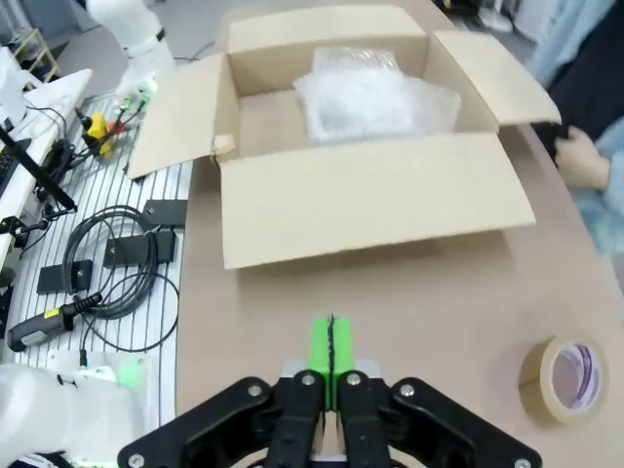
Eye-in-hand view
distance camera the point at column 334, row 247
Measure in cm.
32.1 centimeters
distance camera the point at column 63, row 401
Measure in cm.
30.5 centimeters
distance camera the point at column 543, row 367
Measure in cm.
29.4 centimeters
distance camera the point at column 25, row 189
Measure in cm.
64.7 centimeters
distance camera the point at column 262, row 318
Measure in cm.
39.2 centimeters
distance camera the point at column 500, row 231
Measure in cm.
42.8 centimeters
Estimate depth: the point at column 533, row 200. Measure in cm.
45.0 centimeters
